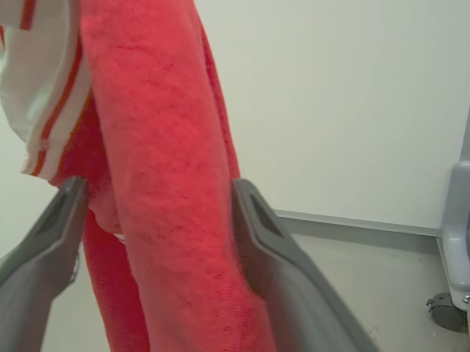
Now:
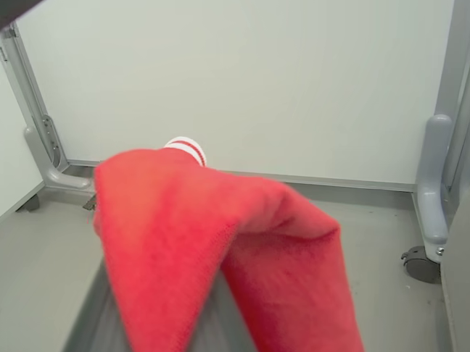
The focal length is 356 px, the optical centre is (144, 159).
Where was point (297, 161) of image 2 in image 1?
[320, 199]
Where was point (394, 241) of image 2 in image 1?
[418, 286]
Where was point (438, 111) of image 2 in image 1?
[463, 157]
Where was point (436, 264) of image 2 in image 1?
[463, 312]
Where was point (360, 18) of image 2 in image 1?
[385, 64]
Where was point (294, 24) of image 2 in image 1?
[319, 68]
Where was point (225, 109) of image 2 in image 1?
[248, 145]
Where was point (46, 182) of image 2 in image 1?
hidden
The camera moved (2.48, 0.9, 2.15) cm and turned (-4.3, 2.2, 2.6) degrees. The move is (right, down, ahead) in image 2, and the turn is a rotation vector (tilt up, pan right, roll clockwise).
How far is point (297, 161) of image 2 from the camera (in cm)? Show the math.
Match in image 1: (320, 199)
Lens distortion: small
With the camera's turn undone = (320, 199) rotated by (4.3, -2.2, -2.6) degrees = (304, 164)
Parallax in x = 304 - 297 = 7 px, too small to triangulate
Estimated depth ≈ 81.3 cm
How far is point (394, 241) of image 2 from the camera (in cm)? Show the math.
Match in image 1: (418, 286)
Lens distortion: too large to triangulate
Estimated depth ≈ 69.8 cm
